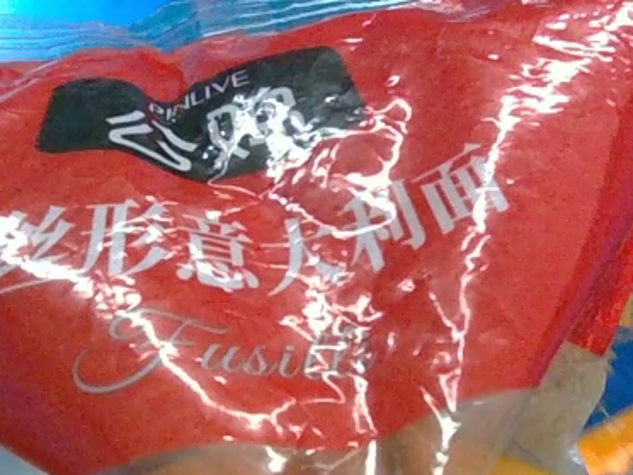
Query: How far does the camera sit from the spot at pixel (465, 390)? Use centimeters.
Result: 6.3 centimeters
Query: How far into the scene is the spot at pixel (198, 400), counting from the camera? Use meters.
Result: 0.061 meters
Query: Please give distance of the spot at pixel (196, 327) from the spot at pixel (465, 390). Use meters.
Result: 0.026 meters
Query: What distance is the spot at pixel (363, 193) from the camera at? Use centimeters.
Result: 7.3 centimeters
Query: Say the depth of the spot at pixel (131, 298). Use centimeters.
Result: 6.5 centimeters
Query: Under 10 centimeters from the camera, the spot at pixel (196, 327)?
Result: yes
